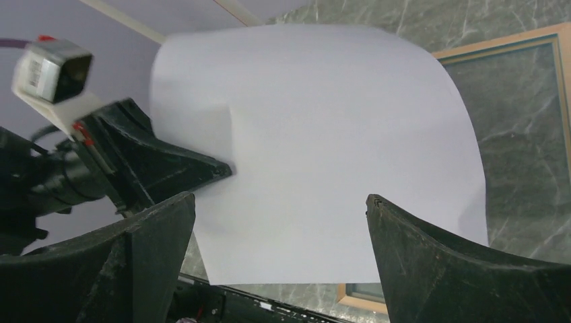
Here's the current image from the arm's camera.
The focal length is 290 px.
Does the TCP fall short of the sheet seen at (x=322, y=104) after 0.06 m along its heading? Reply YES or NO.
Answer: YES.
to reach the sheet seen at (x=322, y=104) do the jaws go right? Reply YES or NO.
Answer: YES.
